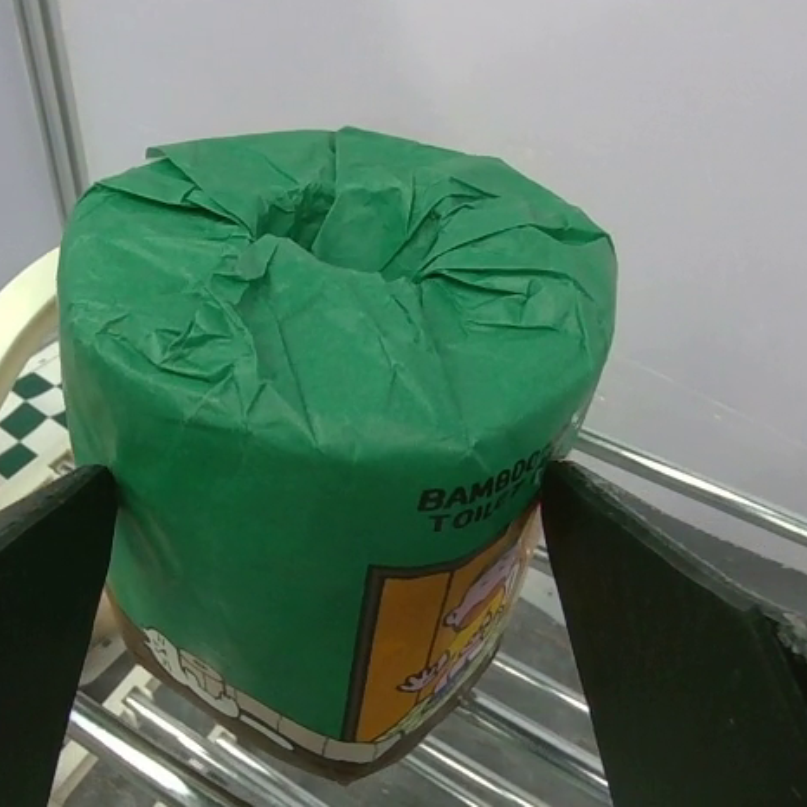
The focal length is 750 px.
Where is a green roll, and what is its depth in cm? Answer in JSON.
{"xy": [335, 291], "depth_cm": 12.6}
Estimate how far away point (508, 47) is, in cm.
44.1
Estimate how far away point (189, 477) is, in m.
0.118
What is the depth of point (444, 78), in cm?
47.8
